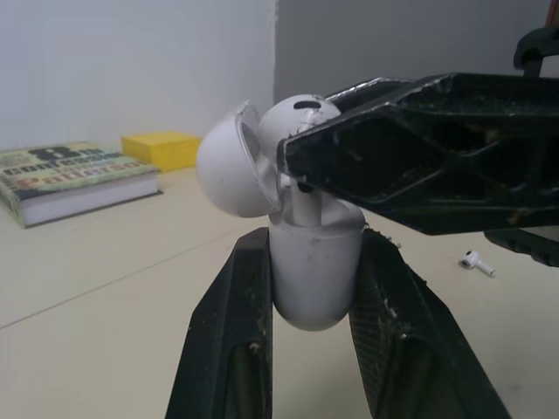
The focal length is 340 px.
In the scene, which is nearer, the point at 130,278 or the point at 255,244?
the point at 255,244

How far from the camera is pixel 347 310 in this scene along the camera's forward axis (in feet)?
0.25

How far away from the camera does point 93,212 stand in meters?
0.41

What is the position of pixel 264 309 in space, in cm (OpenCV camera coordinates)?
(-0.3, 1.8, 6.2)

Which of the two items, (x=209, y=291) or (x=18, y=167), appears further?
(x=18, y=167)

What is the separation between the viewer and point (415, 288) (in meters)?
0.06

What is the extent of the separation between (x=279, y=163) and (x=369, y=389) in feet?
0.16

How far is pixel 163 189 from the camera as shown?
0.50m

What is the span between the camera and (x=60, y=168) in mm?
465

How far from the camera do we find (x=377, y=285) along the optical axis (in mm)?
65

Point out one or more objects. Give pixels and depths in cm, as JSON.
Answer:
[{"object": "white earbud case", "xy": [314, 278], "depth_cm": 7.1}]

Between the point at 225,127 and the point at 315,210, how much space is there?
24 millimetres

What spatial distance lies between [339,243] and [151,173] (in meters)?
0.47

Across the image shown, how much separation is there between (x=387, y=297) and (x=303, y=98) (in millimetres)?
43

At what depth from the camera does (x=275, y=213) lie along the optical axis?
0.233 feet

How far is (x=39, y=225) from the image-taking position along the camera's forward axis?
37.1cm

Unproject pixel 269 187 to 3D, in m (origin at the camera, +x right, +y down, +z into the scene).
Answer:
(-0.002, -0.004, 0.067)

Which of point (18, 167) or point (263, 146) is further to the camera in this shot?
point (18, 167)
